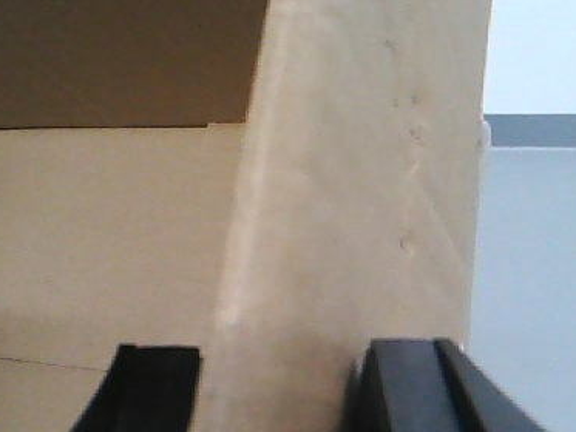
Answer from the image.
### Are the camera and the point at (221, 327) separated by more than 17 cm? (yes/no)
No

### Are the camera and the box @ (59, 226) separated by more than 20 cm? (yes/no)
Yes

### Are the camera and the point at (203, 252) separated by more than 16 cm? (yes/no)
Yes

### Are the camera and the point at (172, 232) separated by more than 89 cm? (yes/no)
No

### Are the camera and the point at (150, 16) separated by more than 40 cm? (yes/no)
No

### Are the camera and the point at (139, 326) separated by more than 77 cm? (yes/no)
No

